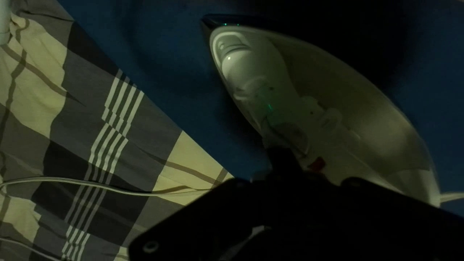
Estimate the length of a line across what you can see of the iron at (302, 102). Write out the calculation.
True size ≈ 22.0 cm
Edge pixels: (211, 51), (435, 178)
Size in the image = √((435 − 211)² + (178 − 51)²) = 257 px
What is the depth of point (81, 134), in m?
0.362
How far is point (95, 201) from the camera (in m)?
0.415
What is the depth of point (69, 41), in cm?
30.1
